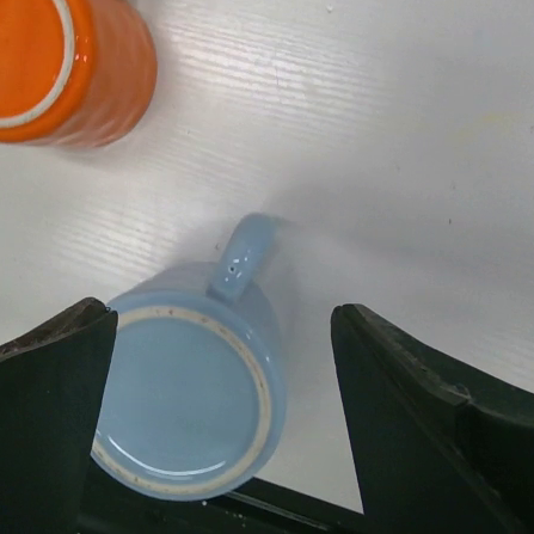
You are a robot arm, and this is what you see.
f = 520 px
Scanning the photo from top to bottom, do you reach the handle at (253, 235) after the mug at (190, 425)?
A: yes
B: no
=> B
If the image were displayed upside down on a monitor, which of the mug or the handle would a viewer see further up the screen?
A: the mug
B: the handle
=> A
